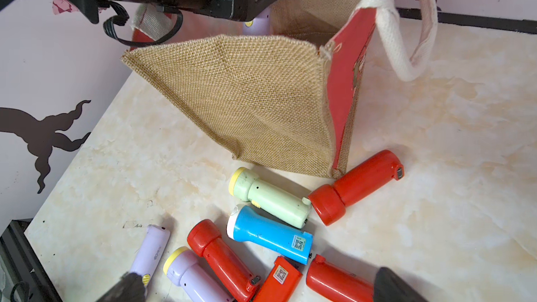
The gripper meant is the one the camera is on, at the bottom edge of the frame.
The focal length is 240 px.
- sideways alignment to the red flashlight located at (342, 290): 3.7 inches to the right
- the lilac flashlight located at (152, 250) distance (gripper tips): 13.7 inches
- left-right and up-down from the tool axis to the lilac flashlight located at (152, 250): 6.8 inches to the left; 8.5 inches down
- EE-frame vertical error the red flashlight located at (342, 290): 6.5 inches down
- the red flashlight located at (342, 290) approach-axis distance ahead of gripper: 4.4 inches
